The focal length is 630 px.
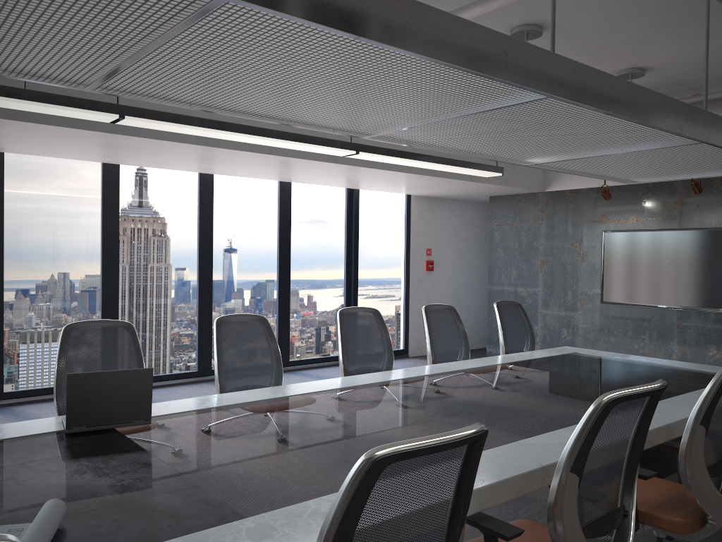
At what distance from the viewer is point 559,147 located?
4189mm

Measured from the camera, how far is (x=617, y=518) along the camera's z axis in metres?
2.16

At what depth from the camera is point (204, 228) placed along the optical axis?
304 inches

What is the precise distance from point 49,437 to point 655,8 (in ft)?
15.2

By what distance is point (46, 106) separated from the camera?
3.84 meters

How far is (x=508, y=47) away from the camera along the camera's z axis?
2600mm

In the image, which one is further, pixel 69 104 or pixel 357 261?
pixel 357 261

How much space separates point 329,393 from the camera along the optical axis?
12.2ft

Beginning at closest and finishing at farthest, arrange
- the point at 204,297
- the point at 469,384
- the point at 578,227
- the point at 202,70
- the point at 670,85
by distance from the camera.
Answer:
1. the point at 202,70
2. the point at 469,384
3. the point at 670,85
4. the point at 204,297
5. the point at 578,227

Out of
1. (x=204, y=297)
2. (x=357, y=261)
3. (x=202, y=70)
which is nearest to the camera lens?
(x=202, y=70)

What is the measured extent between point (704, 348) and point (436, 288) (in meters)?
4.10

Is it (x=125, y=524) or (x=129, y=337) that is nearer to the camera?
(x=125, y=524)

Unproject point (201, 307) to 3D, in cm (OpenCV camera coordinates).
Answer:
(-197, 45, 773)

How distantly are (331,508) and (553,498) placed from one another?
951 mm

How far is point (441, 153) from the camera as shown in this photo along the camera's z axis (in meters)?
7.58

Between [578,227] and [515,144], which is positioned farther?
[578,227]

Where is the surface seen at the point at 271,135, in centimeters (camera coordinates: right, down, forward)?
(-70, -105, 485)

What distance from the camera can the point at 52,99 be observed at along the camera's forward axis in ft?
12.7

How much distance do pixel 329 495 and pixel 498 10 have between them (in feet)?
12.2

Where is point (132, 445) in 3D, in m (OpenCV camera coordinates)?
(-0.96, 0.74, 2.64)

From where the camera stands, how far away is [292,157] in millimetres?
6232

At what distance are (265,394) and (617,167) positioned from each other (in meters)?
3.37

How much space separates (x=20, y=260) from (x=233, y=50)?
5.20 meters
